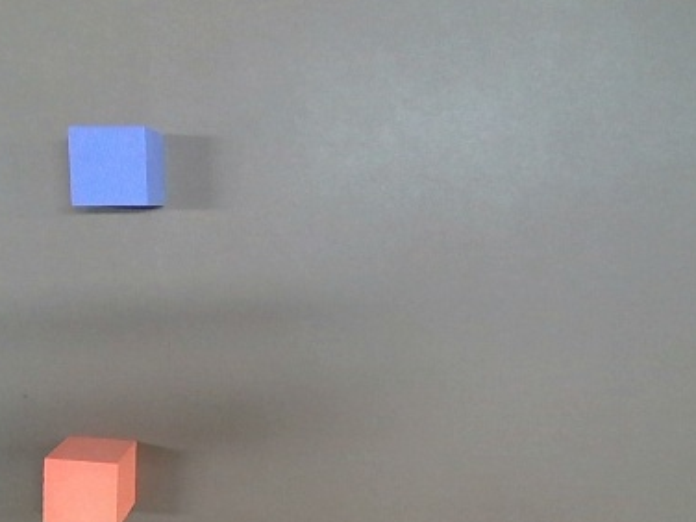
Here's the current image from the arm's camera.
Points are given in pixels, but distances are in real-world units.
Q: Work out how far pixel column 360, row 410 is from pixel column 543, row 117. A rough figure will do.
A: The straight-line distance between pixel column 360, row 410 and pixel column 543, row 117 is 29 cm.
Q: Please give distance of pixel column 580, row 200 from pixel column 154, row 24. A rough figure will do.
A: The distance separating pixel column 580, row 200 and pixel column 154, row 24 is roughly 38 cm.
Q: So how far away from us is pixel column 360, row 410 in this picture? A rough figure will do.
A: Seen from the camera, pixel column 360, row 410 lies at a depth of 63 cm.
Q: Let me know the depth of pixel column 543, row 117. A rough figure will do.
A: Relative to the camera, pixel column 543, row 117 sits at a depth of 61 cm.
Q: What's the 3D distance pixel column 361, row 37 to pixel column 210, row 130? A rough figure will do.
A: In the real scene, pixel column 361, row 37 and pixel column 210, row 130 are separated by 15 cm, point to point.
